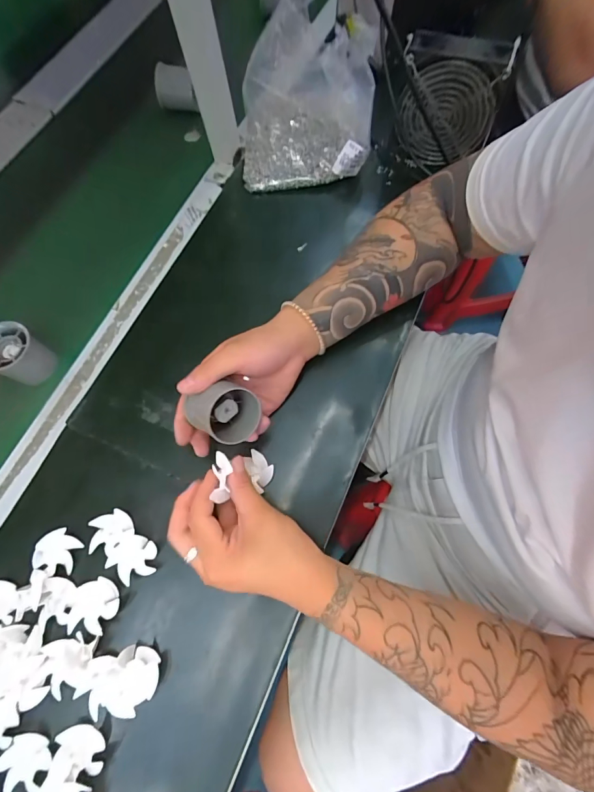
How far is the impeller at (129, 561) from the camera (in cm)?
34.4
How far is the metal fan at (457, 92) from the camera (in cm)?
45.6
